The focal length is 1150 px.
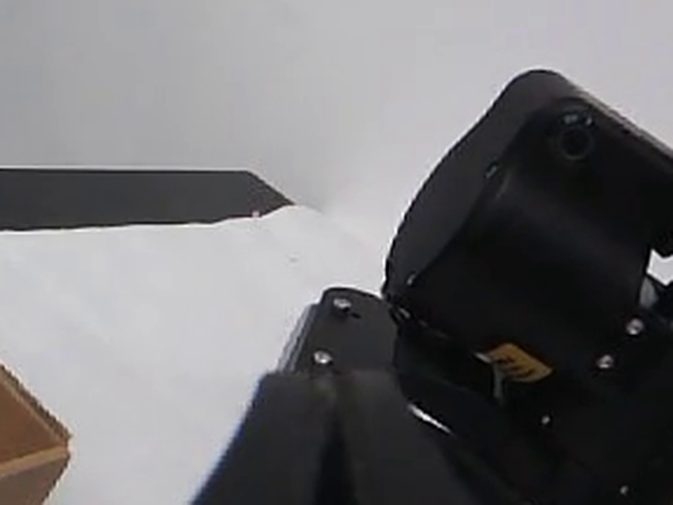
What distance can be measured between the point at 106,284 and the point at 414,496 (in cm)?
57.9

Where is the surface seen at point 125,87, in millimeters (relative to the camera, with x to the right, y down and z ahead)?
(-194, -151, 1044)

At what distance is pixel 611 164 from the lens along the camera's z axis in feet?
0.982

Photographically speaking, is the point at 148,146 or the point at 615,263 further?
the point at 148,146

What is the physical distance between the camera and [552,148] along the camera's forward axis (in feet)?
0.973

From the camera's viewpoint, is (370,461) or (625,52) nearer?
(370,461)

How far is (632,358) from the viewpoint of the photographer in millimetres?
315

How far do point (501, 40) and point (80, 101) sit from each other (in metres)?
0.428

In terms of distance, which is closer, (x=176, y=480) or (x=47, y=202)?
(x=176, y=480)

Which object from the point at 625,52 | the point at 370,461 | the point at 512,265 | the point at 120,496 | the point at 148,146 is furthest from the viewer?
the point at 148,146

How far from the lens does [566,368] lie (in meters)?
0.311

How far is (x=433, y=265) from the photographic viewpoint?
30.3 cm

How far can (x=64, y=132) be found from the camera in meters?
1.088

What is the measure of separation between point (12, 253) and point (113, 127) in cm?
44.3

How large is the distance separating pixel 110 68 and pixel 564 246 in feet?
2.673

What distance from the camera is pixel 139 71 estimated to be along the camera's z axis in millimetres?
1033

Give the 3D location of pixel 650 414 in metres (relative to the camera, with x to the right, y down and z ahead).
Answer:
(0.084, 0.043, 0.318)

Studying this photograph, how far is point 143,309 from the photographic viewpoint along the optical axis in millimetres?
649

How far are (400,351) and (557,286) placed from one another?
57mm

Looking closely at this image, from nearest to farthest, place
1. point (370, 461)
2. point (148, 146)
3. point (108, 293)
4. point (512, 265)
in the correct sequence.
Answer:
point (370, 461) → point (512, 265) → point (108, 293) → point (148, 146)

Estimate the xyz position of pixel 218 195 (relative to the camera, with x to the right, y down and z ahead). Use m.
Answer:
(-0.091, -0.044, 0.887)

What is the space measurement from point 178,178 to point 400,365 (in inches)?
22.22

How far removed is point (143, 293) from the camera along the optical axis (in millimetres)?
666
